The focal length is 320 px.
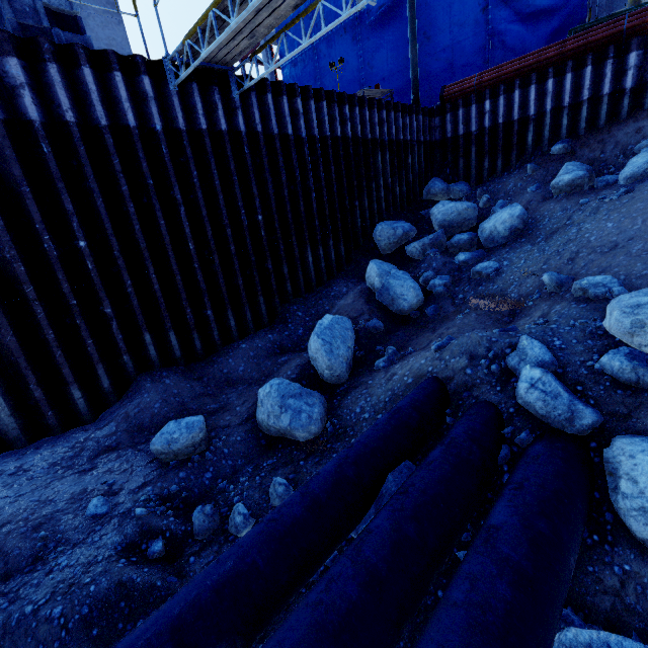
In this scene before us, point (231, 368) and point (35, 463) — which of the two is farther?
point (231, 368)

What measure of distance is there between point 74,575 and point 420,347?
6521 millimetres

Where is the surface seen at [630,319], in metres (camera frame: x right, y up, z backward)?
(3.11, 0.05, -3.29)

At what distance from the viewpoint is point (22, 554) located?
4.12 meters

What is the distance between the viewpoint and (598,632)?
7.81 feet

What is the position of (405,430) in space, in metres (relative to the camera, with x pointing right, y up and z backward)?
(1.03, -1.35, -4.09)

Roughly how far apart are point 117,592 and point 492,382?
5272mm

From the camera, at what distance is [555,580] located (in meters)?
2.41

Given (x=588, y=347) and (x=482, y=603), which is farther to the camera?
(x=588, y=347)

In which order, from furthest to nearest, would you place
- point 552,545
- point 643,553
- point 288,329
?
point 288,329
point 643,553
point 552,545

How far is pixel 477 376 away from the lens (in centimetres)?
468

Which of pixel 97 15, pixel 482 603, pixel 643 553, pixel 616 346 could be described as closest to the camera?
pixel 482 603

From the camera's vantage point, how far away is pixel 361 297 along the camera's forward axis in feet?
28.8

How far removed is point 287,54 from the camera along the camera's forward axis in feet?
20.2

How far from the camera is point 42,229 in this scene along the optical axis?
222 inches

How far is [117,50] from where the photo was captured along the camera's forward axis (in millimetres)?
24875

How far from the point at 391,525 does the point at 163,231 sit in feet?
22.7

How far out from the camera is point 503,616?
216cm

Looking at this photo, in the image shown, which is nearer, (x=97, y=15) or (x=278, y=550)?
(x=278, y=550)

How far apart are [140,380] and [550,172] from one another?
44.5 ft

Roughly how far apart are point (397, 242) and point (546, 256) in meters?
4.66

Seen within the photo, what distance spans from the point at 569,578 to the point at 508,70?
590 inches

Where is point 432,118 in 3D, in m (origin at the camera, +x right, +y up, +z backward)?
(4.56, 8.60, -13.59)
